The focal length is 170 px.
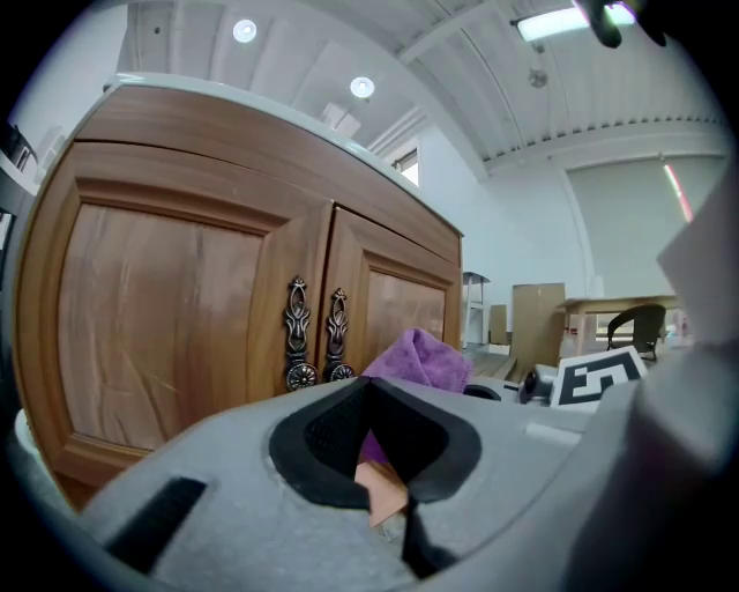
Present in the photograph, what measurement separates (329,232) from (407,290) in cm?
12.4

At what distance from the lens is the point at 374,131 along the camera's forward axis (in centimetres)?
352.1

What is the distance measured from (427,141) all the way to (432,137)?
5.70 inches

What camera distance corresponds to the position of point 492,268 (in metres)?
2.021

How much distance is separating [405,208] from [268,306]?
0.207 m

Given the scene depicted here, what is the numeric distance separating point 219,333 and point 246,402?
2.21 inches

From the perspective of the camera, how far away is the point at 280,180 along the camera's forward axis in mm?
121

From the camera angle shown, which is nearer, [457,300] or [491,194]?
[457,300]

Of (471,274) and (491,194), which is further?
(491,194)

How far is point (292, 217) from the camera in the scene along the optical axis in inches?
5.08

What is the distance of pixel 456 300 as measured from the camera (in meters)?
0.303

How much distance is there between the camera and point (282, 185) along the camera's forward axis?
0.122 m

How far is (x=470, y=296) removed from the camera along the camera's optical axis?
73.25 inches

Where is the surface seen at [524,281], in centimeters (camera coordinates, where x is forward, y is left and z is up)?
(170.2, -186.9, 13.8)

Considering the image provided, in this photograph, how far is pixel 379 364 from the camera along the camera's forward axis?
0.483 feet

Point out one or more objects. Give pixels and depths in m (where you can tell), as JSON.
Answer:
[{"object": "cloth", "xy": [418, 357]}, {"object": "handles", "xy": [336, 325], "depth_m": 0.148}]

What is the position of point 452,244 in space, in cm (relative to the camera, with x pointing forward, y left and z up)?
(31.0, -15.7, 9.3)

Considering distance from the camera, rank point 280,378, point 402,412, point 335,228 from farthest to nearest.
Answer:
point 335,228, point 280,378, point 402,412
